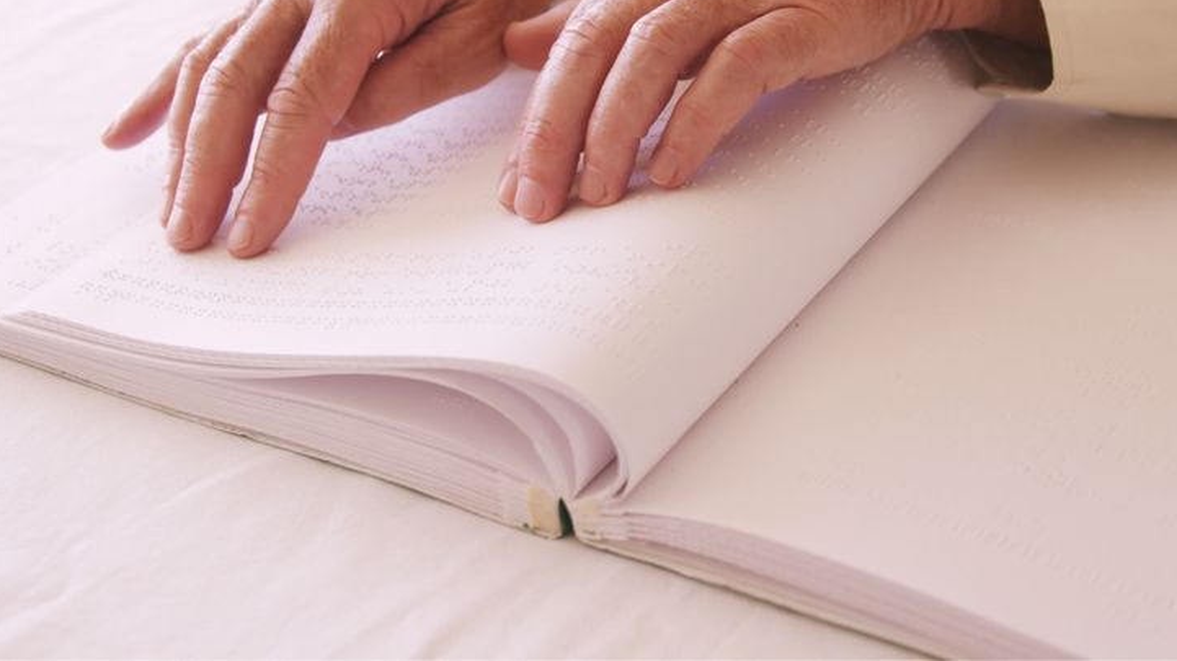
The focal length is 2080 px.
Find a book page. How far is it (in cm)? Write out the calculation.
Location: (555, 279)
Edges: (20, 314), (978, 116)
Apparent size = √((978 - 20)² + (314 - 116)²) = 978 px
Actual size ≈ 30.0 cm
Distance from the camera = focal length × actual size / apparent size = 2080 × 30.0 / 978 = 63.8 cm
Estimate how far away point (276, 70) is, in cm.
73.1
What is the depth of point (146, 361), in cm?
62.9
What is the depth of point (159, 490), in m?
0.607
